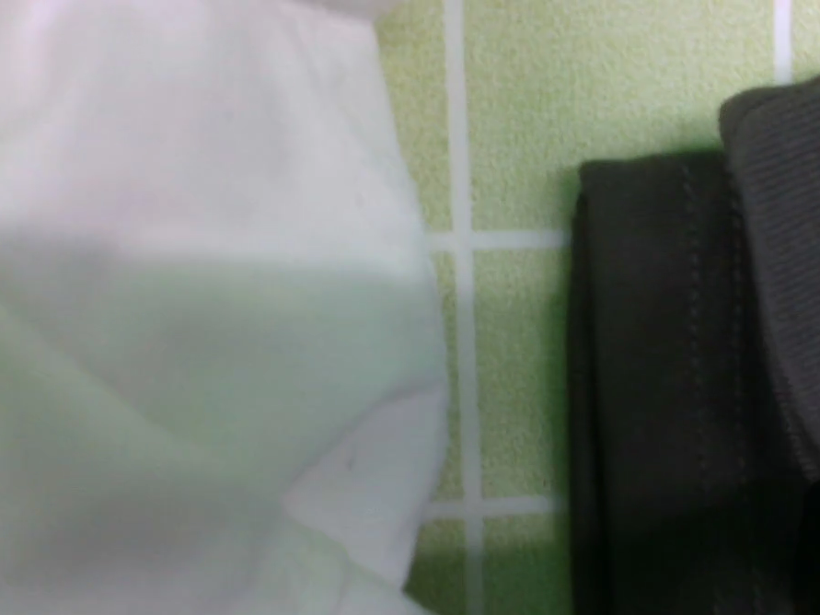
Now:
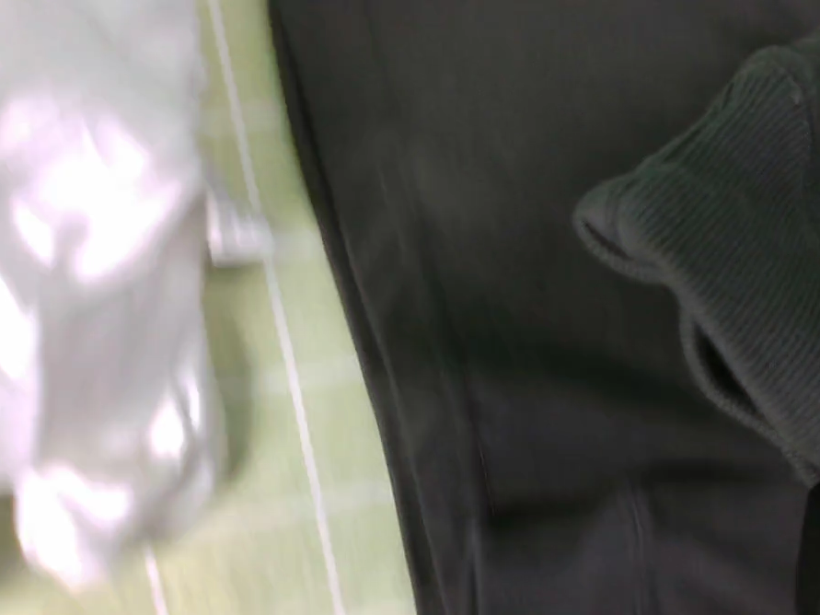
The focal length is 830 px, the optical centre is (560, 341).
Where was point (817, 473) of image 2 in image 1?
on the gripper
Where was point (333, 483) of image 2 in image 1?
out of view
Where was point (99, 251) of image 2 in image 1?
out of view
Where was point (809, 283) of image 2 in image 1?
moved
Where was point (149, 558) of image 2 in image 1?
out of view
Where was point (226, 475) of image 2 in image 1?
out of view
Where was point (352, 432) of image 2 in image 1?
out of view
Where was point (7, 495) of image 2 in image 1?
out of view
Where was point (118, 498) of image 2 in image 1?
out of view
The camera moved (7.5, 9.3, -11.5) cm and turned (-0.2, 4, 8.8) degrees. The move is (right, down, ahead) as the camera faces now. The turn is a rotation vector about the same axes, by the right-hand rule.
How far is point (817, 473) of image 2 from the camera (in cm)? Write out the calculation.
In image 1: it moves with the camera, so can't triangulate
Depth by eye: about 11.2 cm
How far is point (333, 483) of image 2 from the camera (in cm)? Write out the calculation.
In image 1: out of view, so can't triangulate
Depth by eye: about 23.9 cm
